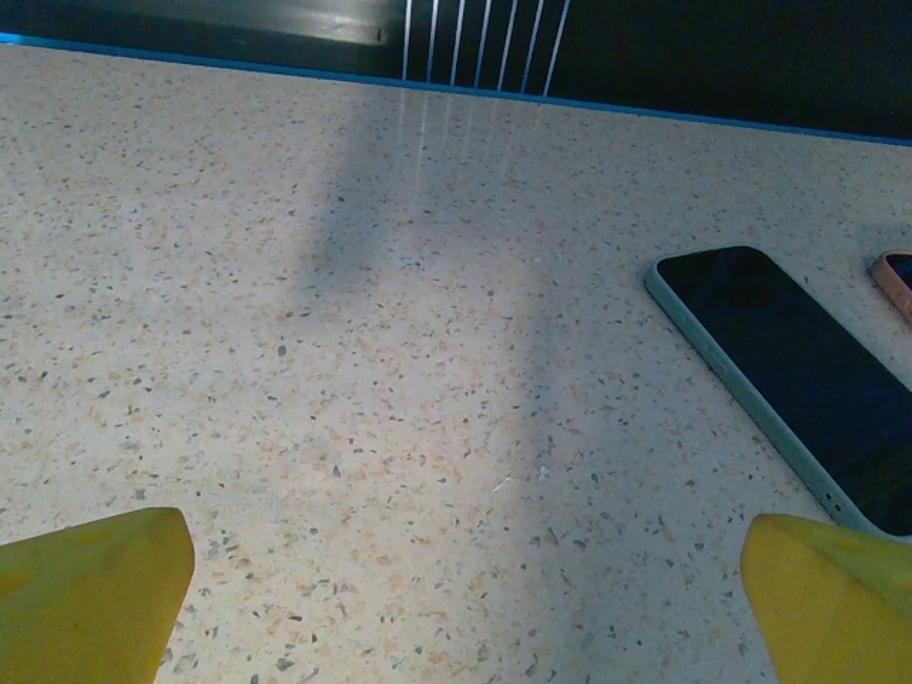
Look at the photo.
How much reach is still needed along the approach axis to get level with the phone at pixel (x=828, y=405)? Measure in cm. 12.1cm
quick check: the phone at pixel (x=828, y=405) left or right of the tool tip right
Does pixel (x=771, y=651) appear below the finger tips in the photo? yes
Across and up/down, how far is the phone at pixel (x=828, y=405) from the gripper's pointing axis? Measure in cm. 14.6cm to the right; 5.1cm down
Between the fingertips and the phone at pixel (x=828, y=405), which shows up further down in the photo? the fingertips
